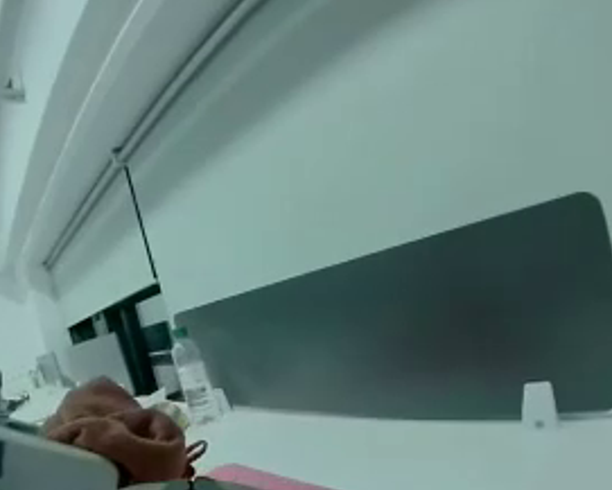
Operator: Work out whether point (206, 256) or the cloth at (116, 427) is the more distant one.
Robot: My answer is point (206, 256).
